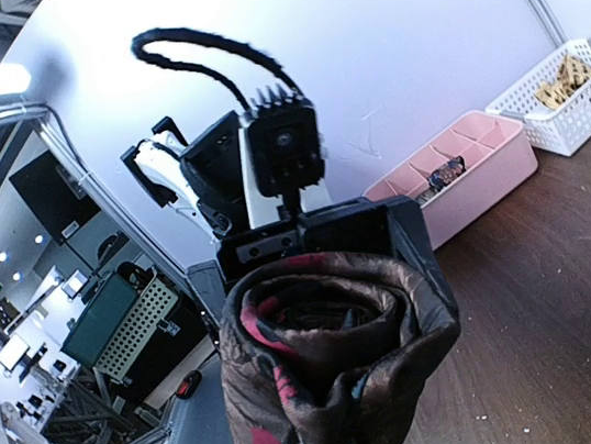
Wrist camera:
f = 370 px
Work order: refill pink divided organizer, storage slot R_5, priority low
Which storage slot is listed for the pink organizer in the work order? R_5
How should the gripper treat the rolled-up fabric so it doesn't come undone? Keep a gentle, steady hold around the roll and avoid tugging on its loose edges.
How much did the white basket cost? The photo doesn't show a price, so I can't tell what the white basket cost.
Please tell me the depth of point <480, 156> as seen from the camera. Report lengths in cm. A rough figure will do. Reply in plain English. Around 61 cm.
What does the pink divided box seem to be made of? Plastic
